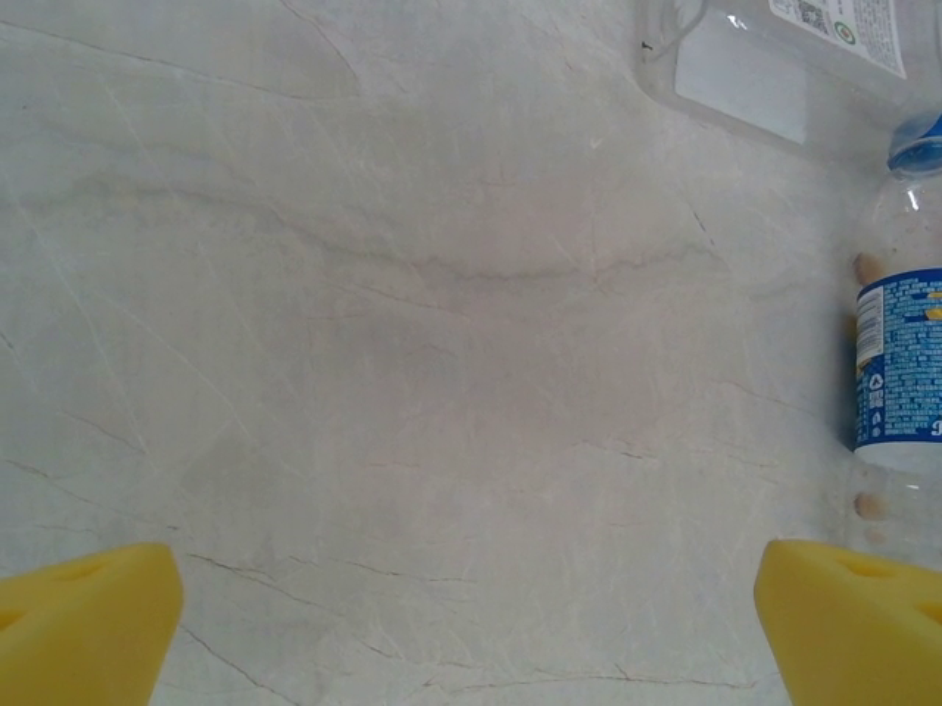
1. The white label at (x=855, y=25), left of the hand or right of it?
Right
2. The blue label at (x=901, y=308), left of the hand or right of it?
Right
3. How far ahead of the fingertips is the white label at (x=855, y=25), measured along the gripper's pointing direction?
0.223 m
4. Should the arm shift up or down, in the image from its camera, to be aimed at the white label at (x=855, y=25)?
Up
5. how much further forward from the jaw tips to the blue label at (x=901, y=308)
0.169 m
